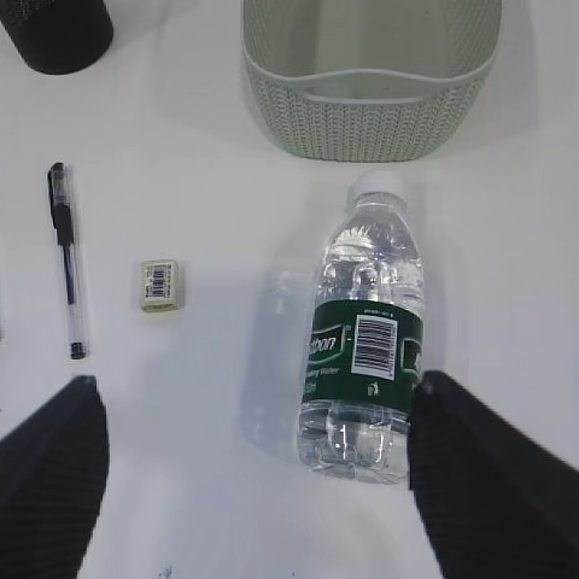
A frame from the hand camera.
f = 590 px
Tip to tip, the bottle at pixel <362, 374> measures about 17.6cm.
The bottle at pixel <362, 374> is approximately 5.6cm in width.
